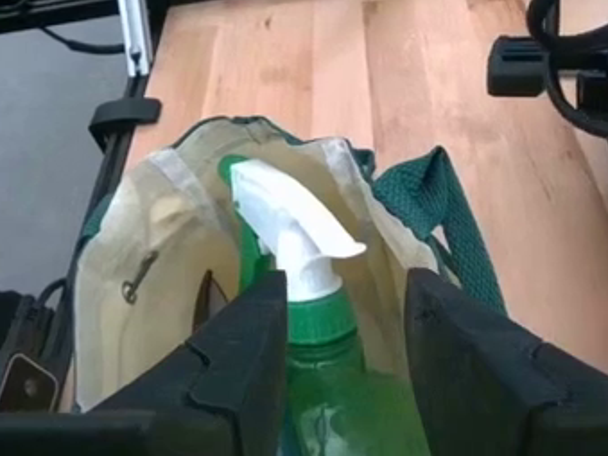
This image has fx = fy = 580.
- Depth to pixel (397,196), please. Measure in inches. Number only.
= 7.4
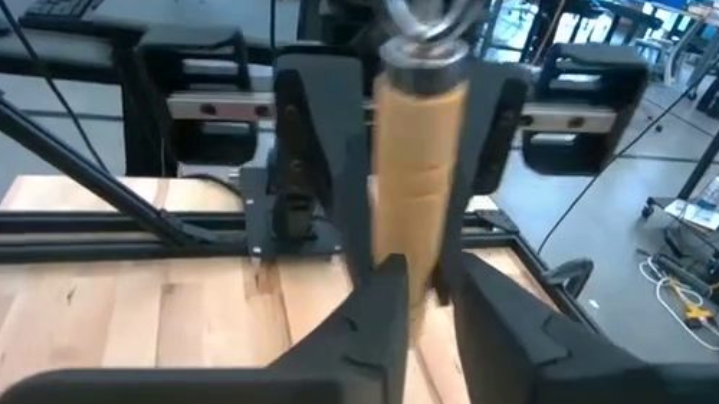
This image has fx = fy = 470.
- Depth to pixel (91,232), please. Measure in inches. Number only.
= 23.5
